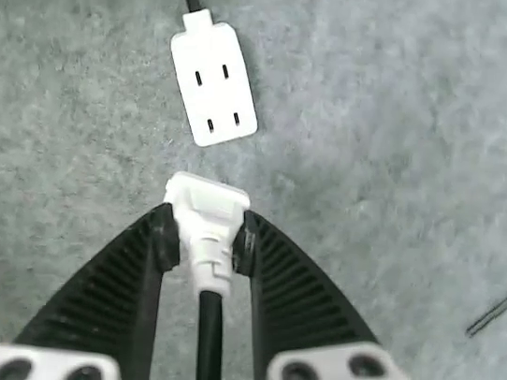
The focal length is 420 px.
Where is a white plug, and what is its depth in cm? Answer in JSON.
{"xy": [206, 205], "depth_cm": 12.9}
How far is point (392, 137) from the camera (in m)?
0.223
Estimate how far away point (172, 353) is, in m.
0.263
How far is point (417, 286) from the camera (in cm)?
26.3
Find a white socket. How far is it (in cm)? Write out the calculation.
Location: (214, 89)
Endpoints: (195, 12), (228, 140)
Apparent size = sqrt((228 - 195)^2 + (140 - 12)^2) = 132 px
Real size ≈ 5.8 cm
Depth = focal length * real size / apparent size = 420 * 5.8 / 132 = 18.5 cm
